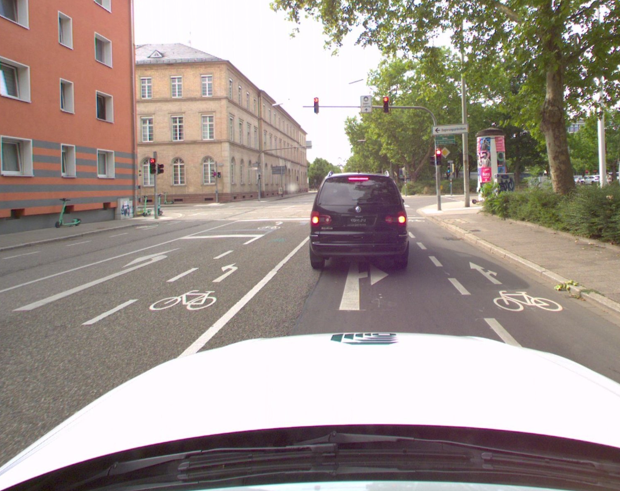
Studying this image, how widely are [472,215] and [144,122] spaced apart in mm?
35520

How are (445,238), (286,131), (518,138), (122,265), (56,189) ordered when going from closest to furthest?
(122,265)
(445,238)
(56,189)
(518,138)
(286,131)

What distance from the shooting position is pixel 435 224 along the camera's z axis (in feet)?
46.9

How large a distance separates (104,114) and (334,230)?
61.3 feet

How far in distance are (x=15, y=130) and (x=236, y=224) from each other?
8.40 m

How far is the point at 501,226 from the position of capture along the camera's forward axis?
11478 millimetres

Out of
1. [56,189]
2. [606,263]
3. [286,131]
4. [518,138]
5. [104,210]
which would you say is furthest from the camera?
[286,131]

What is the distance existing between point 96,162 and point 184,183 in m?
21.0

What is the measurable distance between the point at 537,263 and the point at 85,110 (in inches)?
773

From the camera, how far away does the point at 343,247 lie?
6510 millimetres

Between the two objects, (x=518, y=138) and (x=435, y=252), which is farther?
(x=518, y=138)

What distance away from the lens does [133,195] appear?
22886 mm

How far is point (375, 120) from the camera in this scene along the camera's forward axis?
41044mm

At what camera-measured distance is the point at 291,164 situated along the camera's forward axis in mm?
71046

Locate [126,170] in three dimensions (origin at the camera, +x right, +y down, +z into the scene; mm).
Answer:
(-9604, -4003, 22143)

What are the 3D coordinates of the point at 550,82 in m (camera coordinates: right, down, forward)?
(6.66, -4.38, 9.84)

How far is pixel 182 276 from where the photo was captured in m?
7.27

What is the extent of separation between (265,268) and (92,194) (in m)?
15.4

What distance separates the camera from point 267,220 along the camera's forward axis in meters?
17.7

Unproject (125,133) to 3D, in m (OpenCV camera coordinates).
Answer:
(-9.68, -5.92, 21.95)

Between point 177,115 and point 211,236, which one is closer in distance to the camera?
point 211,236

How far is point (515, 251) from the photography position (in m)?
7.86

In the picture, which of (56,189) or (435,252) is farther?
(56,189)
